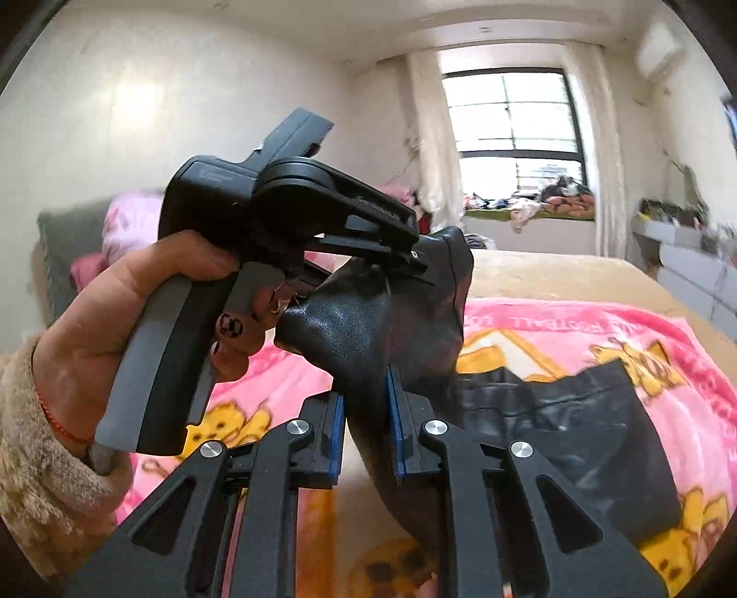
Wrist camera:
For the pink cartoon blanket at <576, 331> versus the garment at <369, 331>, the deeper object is the pink cartoon blanket.
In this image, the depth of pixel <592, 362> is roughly 0.373 m.
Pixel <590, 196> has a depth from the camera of 1.924 m.
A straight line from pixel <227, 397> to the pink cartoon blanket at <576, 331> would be 0.701 m long.
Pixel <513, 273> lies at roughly 1.050 m from the camera.
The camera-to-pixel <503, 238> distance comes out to 2.546 m.
